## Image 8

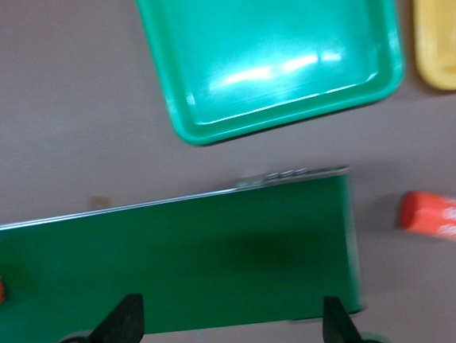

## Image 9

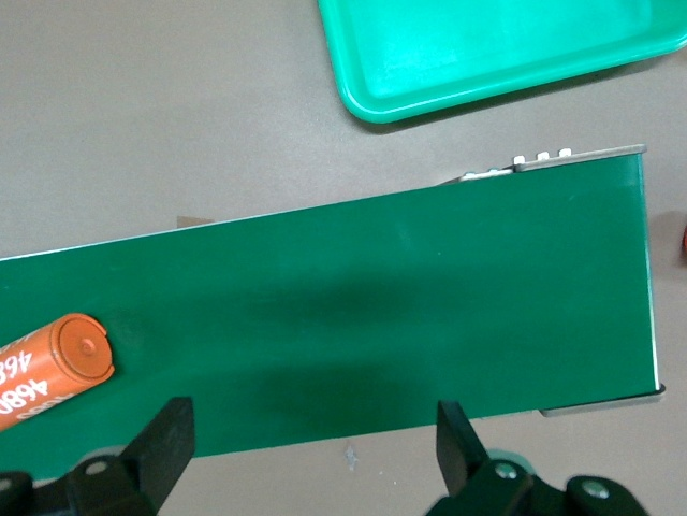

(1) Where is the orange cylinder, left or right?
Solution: Left.
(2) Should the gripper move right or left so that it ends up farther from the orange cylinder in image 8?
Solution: Left.
